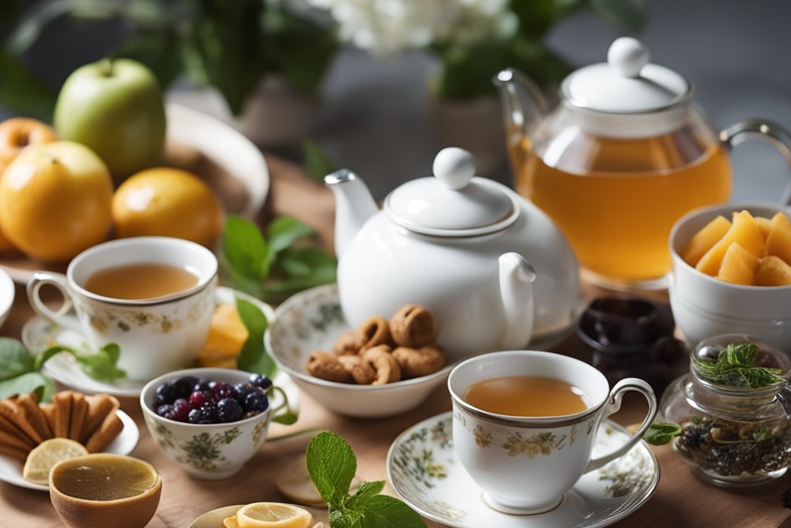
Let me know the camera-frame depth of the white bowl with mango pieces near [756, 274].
approx. 114 cm
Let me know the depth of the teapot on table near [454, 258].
approx. 113 cm
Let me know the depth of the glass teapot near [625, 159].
approx. 122 cm
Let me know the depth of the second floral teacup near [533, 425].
approx. 100 cm
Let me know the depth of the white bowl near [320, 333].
approx. 122 cm
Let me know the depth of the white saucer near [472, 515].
approx. 104 cm
